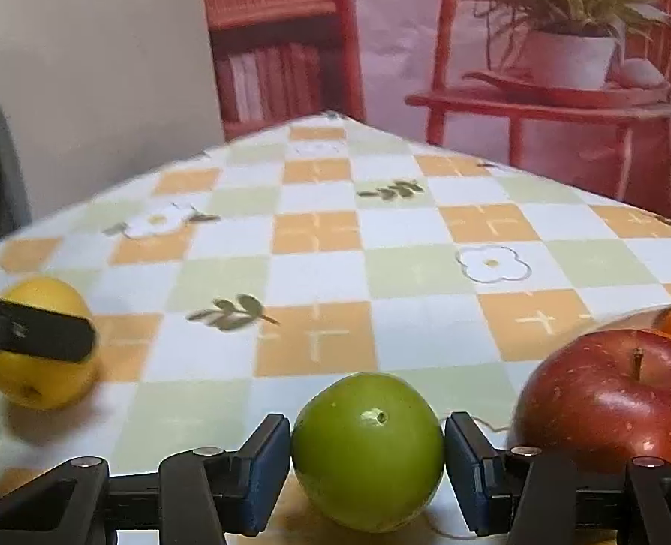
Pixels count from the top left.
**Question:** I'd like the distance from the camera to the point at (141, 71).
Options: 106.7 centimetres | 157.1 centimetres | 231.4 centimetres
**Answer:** 106.7 centimetres

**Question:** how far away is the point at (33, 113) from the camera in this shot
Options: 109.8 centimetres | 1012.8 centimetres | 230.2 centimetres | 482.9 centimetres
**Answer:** 109.8 centimetres

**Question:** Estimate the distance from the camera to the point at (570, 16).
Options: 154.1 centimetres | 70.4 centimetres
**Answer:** 70.4 centimetres

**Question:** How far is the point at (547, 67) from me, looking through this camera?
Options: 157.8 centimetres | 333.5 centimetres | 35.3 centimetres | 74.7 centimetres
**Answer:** 74.7 centimetres

